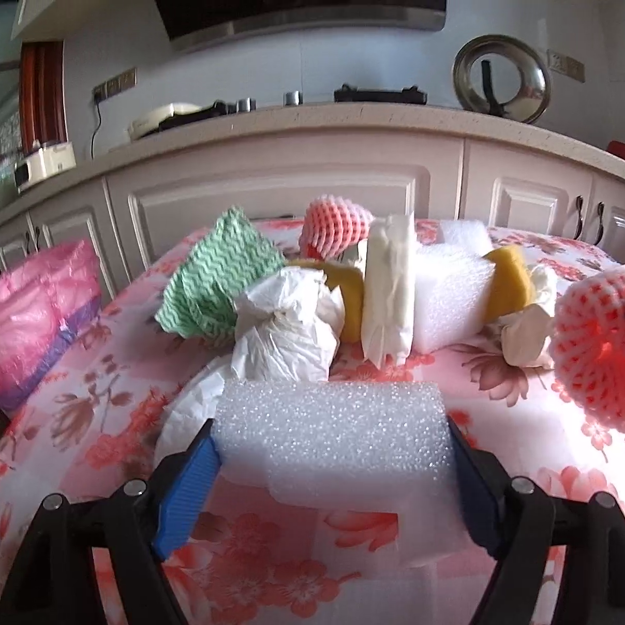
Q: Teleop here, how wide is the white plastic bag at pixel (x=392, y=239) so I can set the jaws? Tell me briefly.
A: Roughly 30mm.
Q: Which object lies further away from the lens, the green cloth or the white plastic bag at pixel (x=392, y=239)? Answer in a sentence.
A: The green cloth is the more distant one.
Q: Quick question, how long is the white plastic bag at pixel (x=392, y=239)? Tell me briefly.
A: close to 89mm
